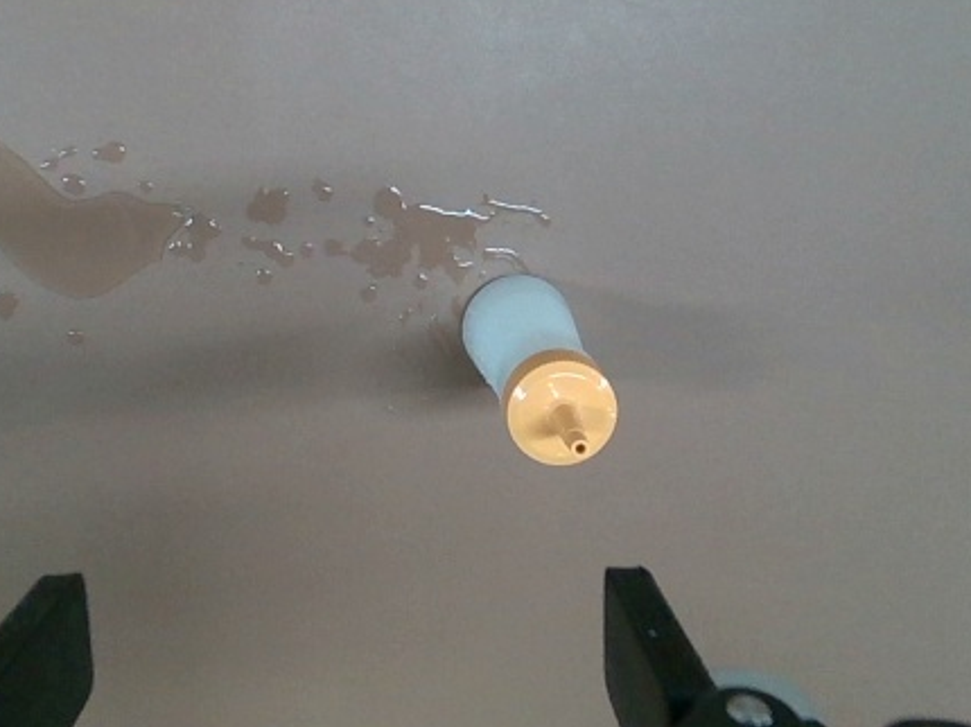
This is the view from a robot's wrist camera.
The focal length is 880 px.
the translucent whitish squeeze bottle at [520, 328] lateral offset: Right by 76 mm.
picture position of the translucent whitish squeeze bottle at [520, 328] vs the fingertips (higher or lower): Higher.
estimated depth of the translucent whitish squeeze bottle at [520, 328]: 481 mm.
